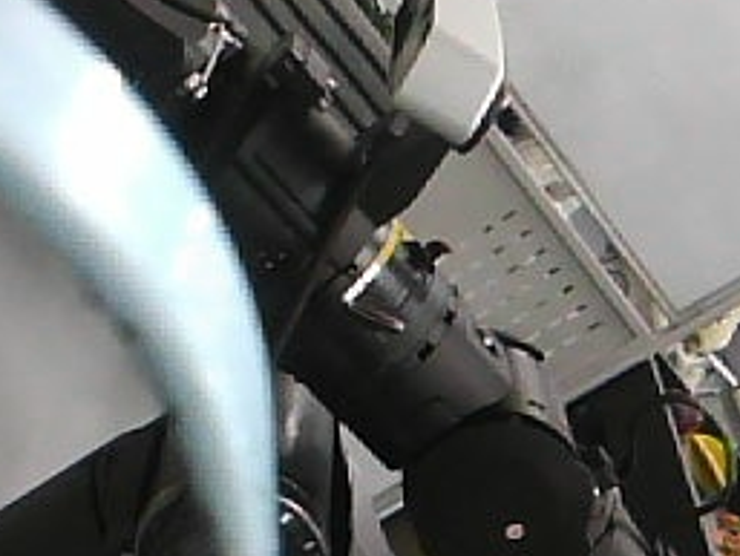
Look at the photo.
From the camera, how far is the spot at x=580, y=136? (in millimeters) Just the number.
2139
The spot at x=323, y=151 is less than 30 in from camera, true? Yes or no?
yes
